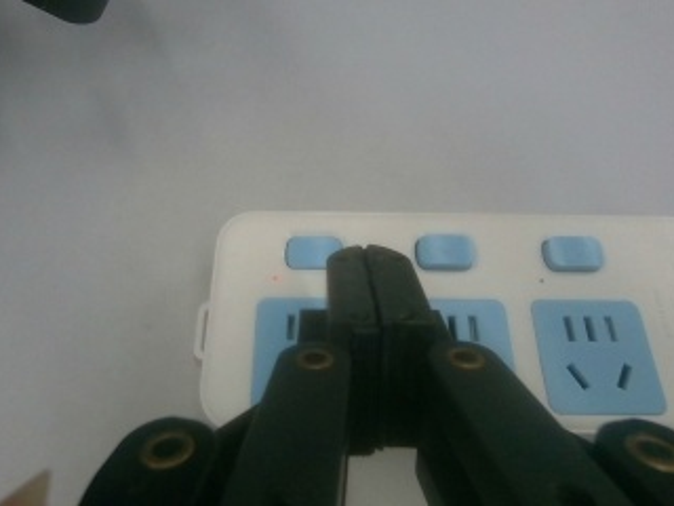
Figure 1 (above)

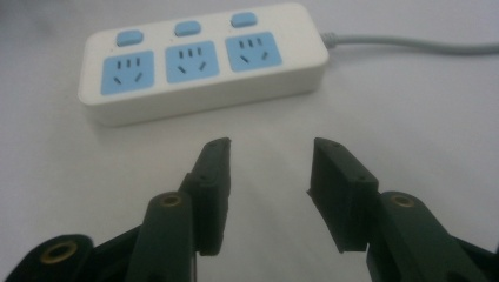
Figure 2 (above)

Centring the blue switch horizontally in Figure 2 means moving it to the right.
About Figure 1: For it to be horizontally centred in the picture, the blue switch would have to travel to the left.
